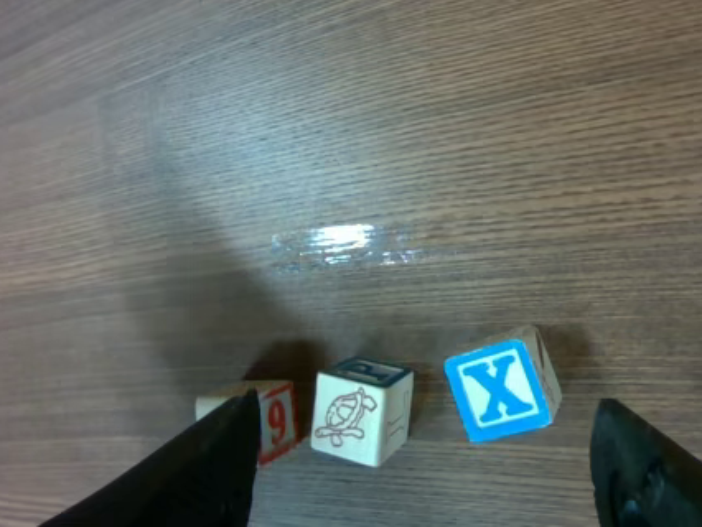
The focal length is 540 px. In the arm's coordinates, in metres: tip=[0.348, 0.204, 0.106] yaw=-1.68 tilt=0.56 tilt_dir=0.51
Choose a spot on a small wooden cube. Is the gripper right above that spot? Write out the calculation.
Small wooden cube: pixel (501, 373)
Going straight down, the gripper lands at: (516, 341)
Gap right in the image ~ -0.005 m
Gap up in the image ~ -0.011 m
Image right, in the arm's axes = (cos(yaw), sin(yaw)) = (cos(-1.68), sin(-1.68)) = (-0.109, -0.994)
Image up, in the arm's axes = (-sin(yaw), cos(yaw)) = (0.994, -0.109)
Move = gap right * image right + gap up * image up = -0.005 * (-0.109, -0.994) + (-0.011) * (0.994, -0.109) = (-0.010, 0.006) m
Goal = tip + move = (0.348, 0.204) + (-0.010, 0.006) = (0.338, 0.210) m
Length of the move = sqrt((-0.010)**2 + 0.006**2) = 0.012 m
Lined up (within 0.02 m)? 0.012 < 0.02, so yes
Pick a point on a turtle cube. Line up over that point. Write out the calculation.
Turtle cube: pixel (361, 409)
Going straight down, the gripper lands at: (516, 341)
Gap right in the image ~ -0.057 m
Gap up in the image ~ -0.028 m
Image right, in the arm's axes = (cos(yaw), sin(yaw)) = (cos(-1.68), sin(-1.68)) = (-0.109, -0.994)
Image up, in the arm's axes = (-sin(yaw), cos(yaw)) = (0.994, -0.109)
Move = gap right * image right + gap up * image up = -0.057 * (-0.109, -0.994) + (-0.028) * (0.994, -0.109) = (-0.022, 0.060) m
Goal = tip + move = (0.348, 0.204) + (-0.022, 0.060) = (0.326, 0.264) m
Length of the move = sqrt((-0.022)**2 + 0.060**2) = 0.064 m
Lined up before moving (within 0.02 m)? 0.064 >= 0.02, so no
